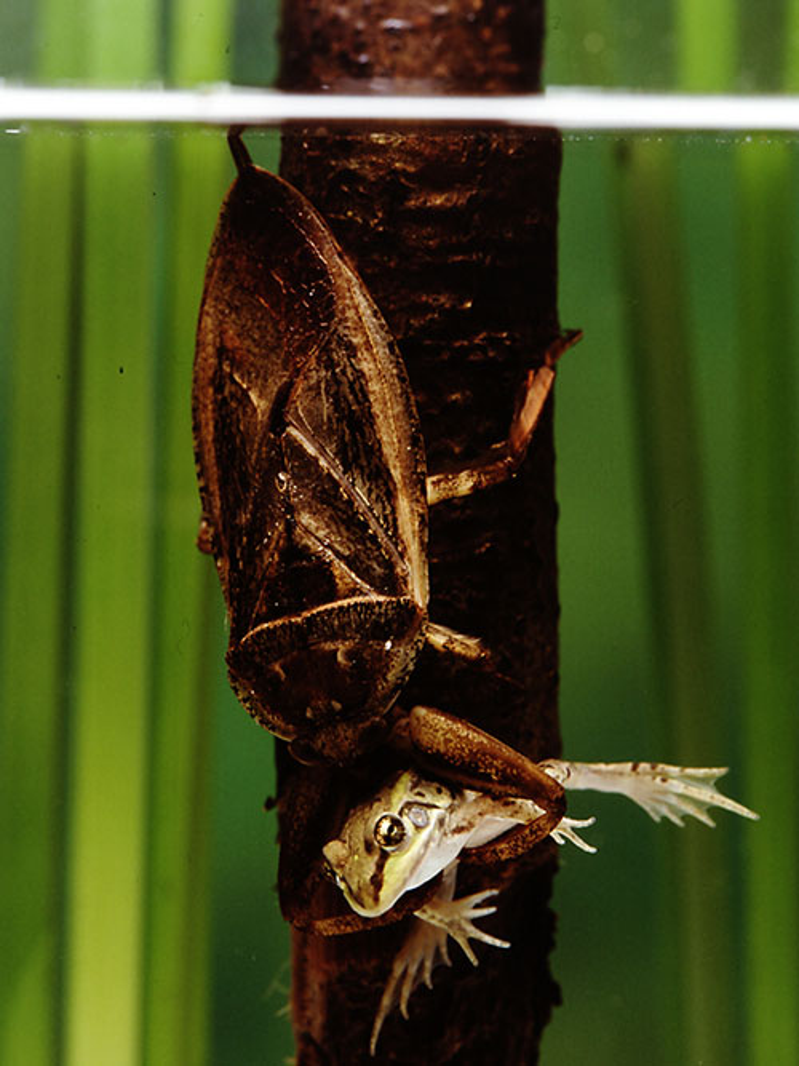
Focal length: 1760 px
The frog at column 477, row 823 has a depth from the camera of 6.6 inches.
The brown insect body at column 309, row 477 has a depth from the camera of 6.6 inches.
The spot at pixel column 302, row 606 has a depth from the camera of 6.5 inches.
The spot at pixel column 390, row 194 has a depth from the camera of 6.8 inches.
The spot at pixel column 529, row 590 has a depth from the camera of 7.0 inches.
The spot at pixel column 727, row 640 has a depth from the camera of 7.8 inches.
